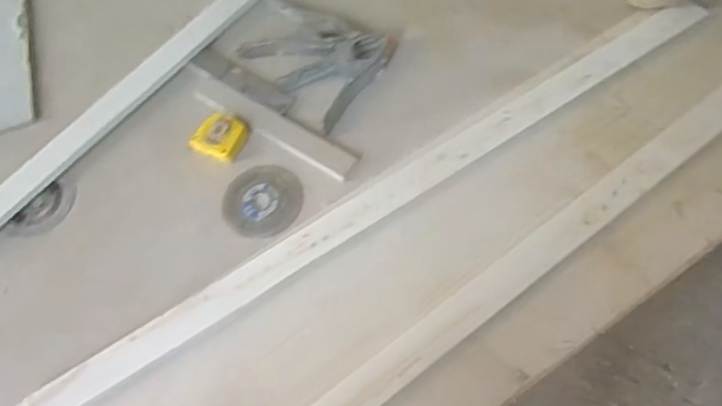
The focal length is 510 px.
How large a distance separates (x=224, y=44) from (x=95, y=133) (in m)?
0.21

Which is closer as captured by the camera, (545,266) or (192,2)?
(545,266)

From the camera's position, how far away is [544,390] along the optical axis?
4.090 feet

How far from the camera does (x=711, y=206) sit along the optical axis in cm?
53.3

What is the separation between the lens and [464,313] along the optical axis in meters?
0.51

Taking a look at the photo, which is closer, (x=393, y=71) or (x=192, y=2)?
(x=393, y=71)

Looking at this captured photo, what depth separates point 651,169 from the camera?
0.56 metres

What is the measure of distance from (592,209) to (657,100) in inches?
7.18

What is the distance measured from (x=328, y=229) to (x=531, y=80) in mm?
317

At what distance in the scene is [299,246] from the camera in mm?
575

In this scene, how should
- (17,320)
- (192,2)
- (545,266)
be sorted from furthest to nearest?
(192,2)
(17,320)
(545,266)

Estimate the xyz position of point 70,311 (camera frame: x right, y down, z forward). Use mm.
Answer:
(-341, 128, 615)

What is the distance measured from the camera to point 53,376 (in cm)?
58.9

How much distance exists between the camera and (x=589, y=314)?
0.50 meters

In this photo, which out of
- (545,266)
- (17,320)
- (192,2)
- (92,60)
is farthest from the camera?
(192,2)

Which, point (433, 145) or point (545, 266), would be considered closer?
point (545, 266)

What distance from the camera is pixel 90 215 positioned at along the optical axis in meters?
0.66

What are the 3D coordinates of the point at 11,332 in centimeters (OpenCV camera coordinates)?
(-40.2, 14.9, 60.4)

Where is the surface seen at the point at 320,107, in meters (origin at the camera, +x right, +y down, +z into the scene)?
(-0.051, -0.123, 0.653)

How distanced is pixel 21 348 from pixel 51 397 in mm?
93

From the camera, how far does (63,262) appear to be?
2.094ft

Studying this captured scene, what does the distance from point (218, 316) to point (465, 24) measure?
1.589 feet

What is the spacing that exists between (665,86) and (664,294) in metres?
0.95
